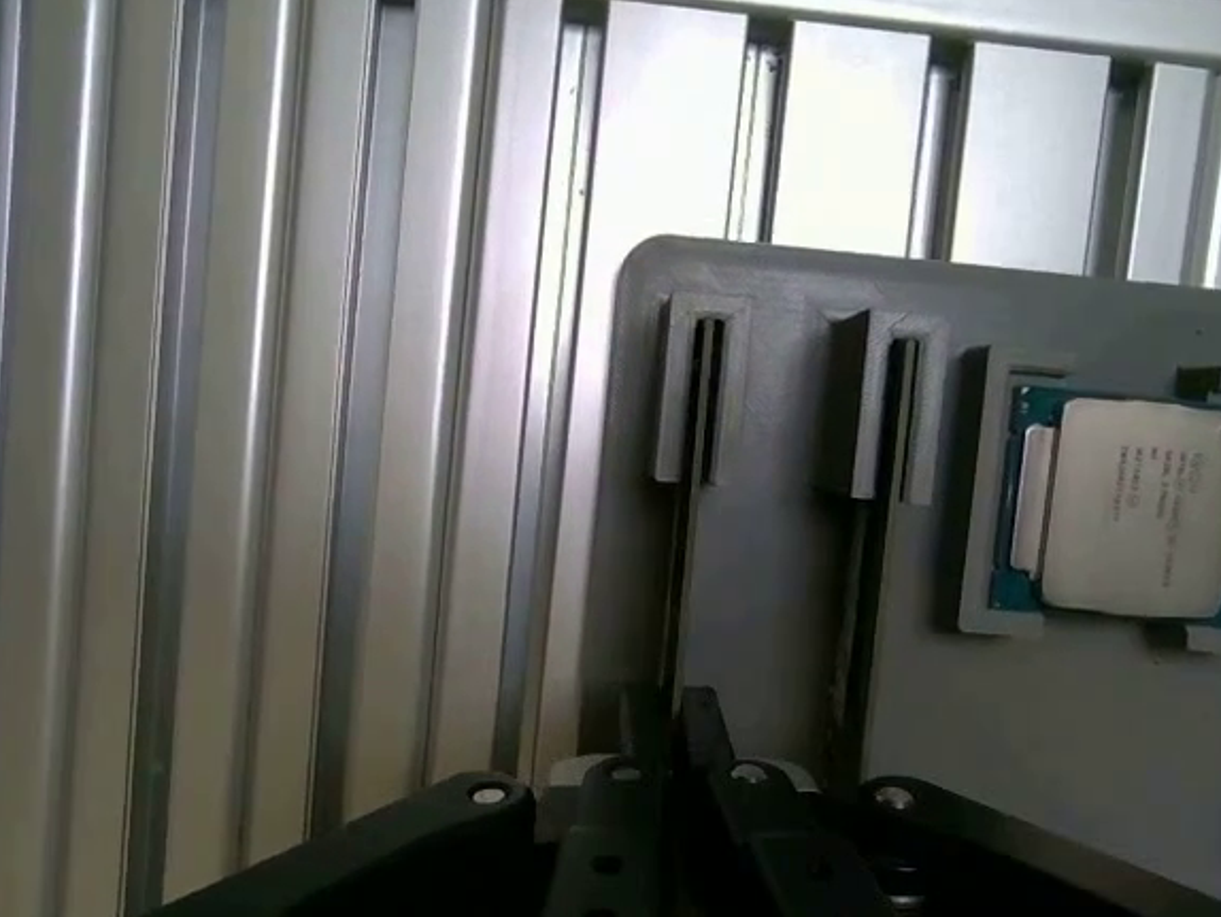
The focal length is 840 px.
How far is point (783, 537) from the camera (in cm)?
17.5
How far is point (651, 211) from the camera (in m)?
0.18
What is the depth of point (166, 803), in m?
0.18
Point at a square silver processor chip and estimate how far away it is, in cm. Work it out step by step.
Location: (1139, 539)
Edges: (1130, 613), (1156, 402)
Size in the image = √((1156 − 1130)² + (613 − 402)²) = 213 px
Real size ≈ 4.2 cm
Distance from the camera = focal length × real size ÷ size in the image = 840 × 4.2 ÷ 213 = 16.6 cm
